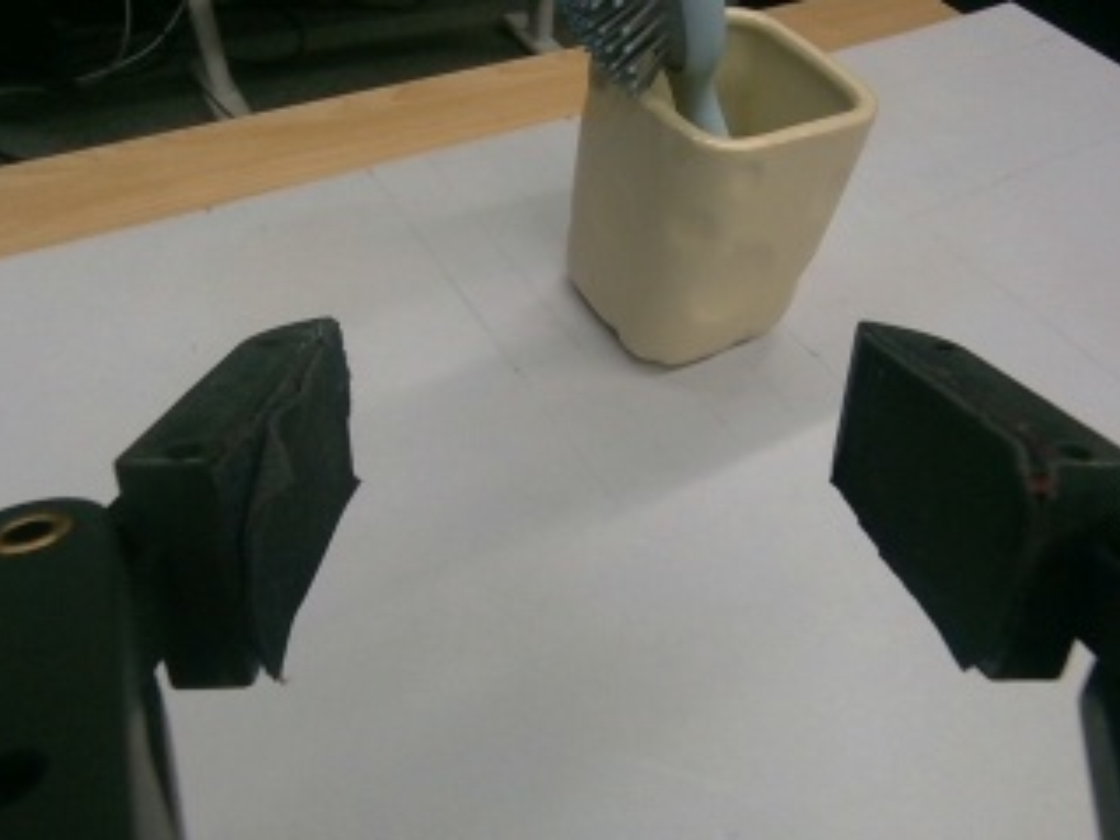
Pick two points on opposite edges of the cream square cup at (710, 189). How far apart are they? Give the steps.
True size ≈ 9.7 cm
Edge pixels: (583, 133), (819, 238)
Apparent size = √((819 − 583)² + (238 − 133)²) = 258 px
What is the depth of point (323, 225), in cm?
35.4
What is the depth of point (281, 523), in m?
0.086
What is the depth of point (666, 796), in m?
0.219
